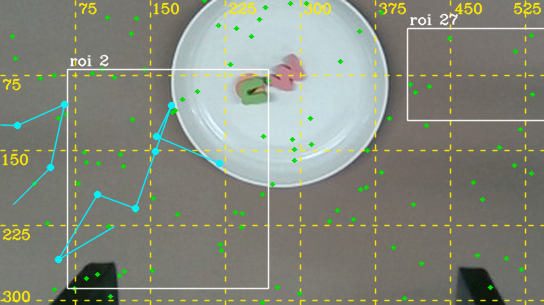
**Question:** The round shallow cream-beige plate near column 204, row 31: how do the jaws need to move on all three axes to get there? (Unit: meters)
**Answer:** 0.100 m left, 0.053 m up, 0.372 m forward

